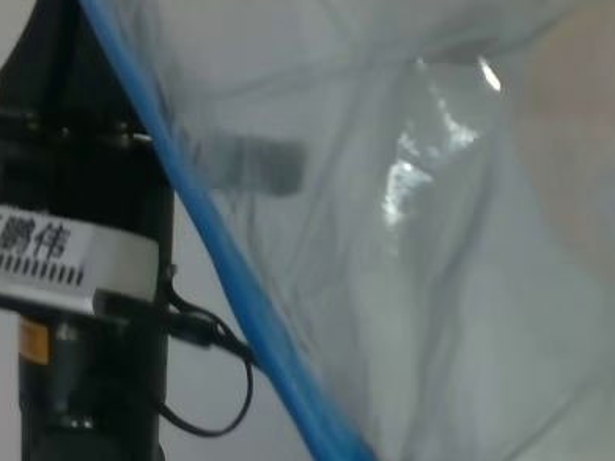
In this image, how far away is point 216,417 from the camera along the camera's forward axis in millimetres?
813

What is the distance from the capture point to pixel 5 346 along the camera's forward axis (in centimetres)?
76.9

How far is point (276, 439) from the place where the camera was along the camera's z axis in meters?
0.82

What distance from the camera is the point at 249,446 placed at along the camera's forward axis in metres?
0.82

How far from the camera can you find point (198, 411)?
2.657 ft

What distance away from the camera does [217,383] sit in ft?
2.65
